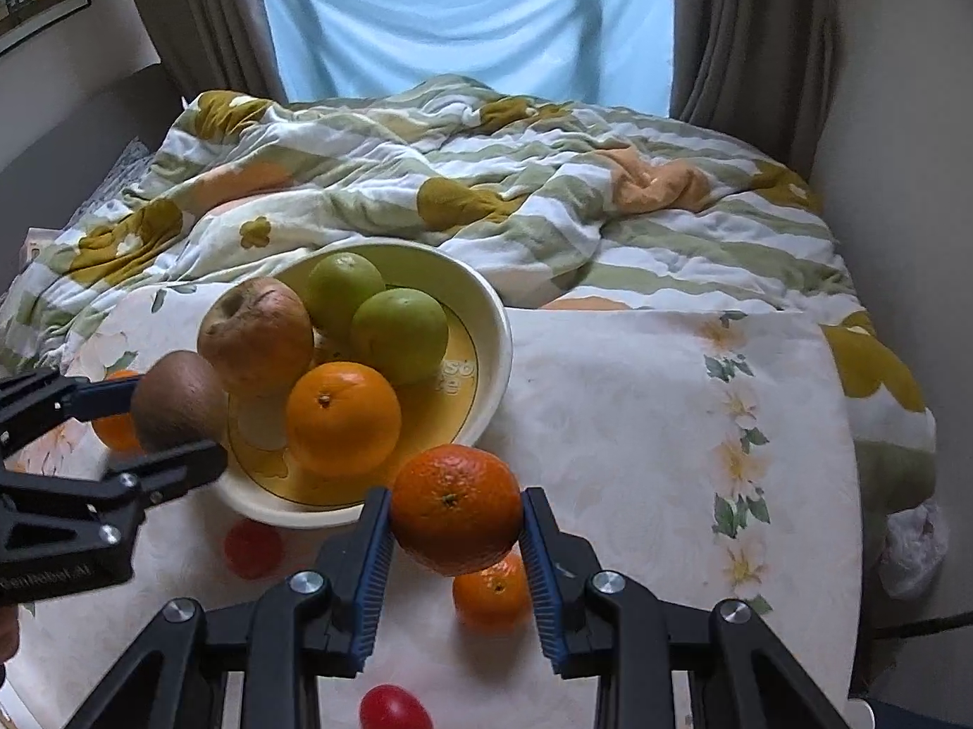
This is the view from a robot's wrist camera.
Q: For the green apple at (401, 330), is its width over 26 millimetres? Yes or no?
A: Yes.
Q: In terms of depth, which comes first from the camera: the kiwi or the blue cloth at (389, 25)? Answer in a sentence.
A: The kiwi is in front.
